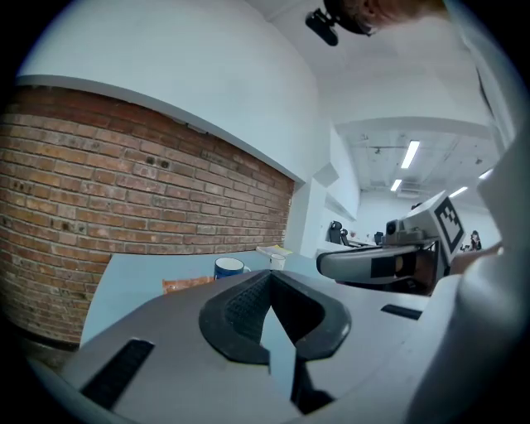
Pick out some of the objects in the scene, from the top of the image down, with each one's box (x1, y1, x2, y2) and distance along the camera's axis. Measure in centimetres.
black office chair: [329, 221, 342, 244], 229.9 cm
black office chair: [340, 229, 350, 247], 256.5 cm
white cup: [270, 254, 286, 271], 57.5 cm
blue mug: [214, 258, 250, 280], 27.9 cm
orange snack packet: [162, 277, 214, 294], 24.1 cm

